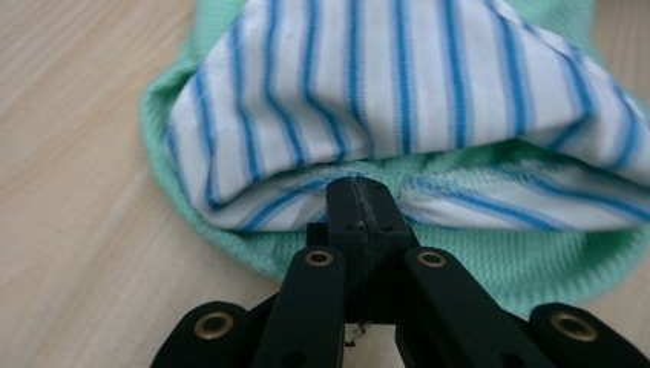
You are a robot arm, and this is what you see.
I need the actual distance from the spot at pixel <89, 304> to the spot at pixel <397, 236>, not the on-screen one.
Around 98 mm
What distance separates the spot at pixel <167, 235> from the camera?
Around 112 mm
Looking at this photo, what's the depth of the spot at pixel <221, 238>?
Around 104 mm
